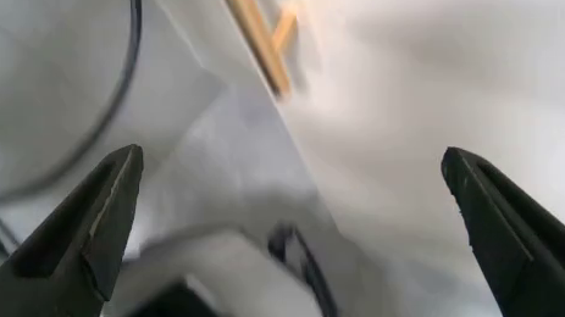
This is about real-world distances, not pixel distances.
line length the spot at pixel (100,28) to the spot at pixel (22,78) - 143 millimetres.
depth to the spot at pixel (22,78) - 602 millimetres.
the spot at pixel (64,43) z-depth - 591 millimetres.
